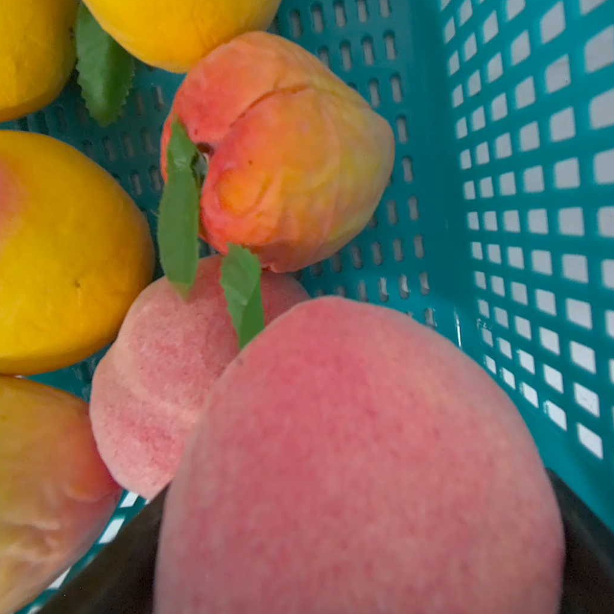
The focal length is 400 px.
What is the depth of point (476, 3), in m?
0.129
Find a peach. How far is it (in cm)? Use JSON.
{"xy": [359, 500], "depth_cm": 6.0}
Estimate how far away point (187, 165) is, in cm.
10.8
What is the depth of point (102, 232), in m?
0.128
